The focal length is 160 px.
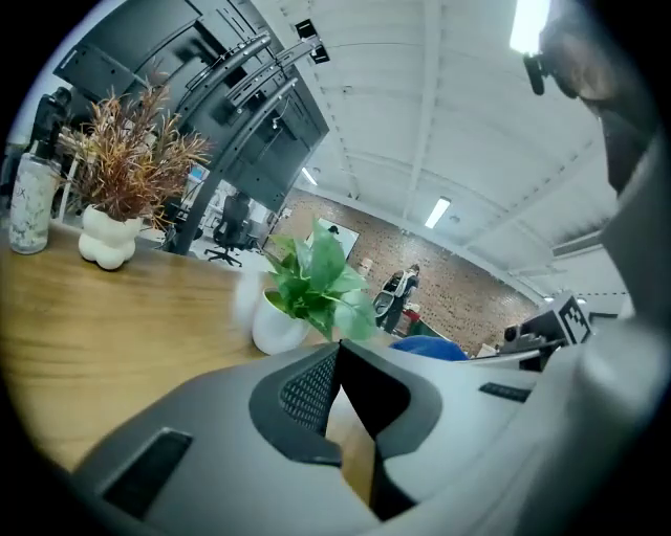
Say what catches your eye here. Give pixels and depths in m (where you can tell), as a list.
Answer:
- round white flower pot (276, 324): 0.202 m
- lumpy white vase (106, 237)

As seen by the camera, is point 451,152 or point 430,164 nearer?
point 451,152

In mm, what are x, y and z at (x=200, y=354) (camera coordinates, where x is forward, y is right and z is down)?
(144, -166, 107)

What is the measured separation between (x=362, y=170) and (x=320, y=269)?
3452 mm

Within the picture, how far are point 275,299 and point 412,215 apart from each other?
4.033 meters

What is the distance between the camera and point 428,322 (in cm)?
322.1

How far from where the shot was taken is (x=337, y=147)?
2.447 m

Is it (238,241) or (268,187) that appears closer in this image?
(268,187)

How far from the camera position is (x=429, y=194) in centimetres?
259.6

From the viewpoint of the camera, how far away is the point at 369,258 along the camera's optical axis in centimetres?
368.8

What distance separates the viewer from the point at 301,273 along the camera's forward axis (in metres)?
0.181

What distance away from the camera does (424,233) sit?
139.19 inches

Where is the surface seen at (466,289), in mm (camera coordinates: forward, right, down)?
(3146, 3077, 525)

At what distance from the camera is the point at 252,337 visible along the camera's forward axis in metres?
0.235

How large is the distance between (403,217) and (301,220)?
265.0 cm

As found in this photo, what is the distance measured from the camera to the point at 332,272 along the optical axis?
177 mm

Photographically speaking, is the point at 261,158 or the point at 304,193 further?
the point at 304,193

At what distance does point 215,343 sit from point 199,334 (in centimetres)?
2.6
